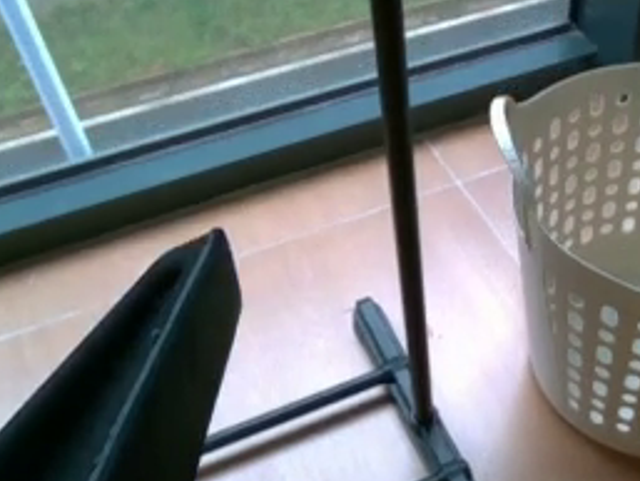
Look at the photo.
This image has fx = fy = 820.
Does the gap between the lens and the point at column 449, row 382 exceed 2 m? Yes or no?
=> No.
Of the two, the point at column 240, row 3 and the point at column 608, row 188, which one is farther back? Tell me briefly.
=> The point at column 240, row 3 is the more distant one.
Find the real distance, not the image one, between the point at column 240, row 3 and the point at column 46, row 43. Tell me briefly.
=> Just about 0.23 m.
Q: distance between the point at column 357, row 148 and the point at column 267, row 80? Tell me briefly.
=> It's about 0.15 m.
